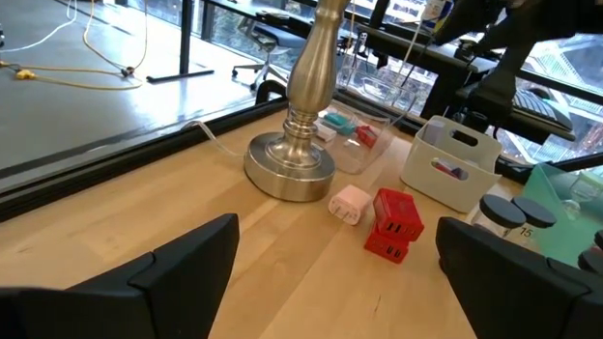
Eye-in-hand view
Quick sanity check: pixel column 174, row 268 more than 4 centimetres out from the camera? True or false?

true

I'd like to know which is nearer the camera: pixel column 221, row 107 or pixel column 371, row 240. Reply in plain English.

The closer one is pixel column 371, row 240.

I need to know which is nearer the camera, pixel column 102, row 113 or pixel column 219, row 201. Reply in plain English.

pixel column 219, row 201

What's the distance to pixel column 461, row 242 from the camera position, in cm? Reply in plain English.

Looks like 8.9 centimetres.

